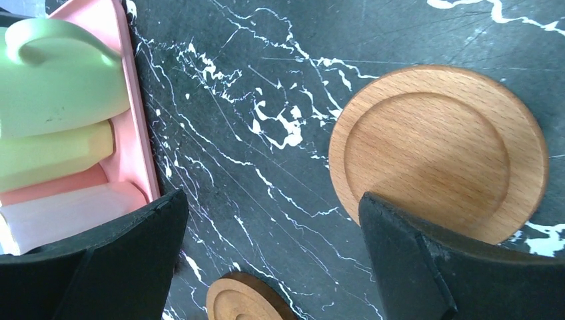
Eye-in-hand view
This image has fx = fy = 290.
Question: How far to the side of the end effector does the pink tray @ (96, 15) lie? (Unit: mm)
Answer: My estimate is 173 mm left.

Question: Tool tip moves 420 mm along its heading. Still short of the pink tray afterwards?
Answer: No

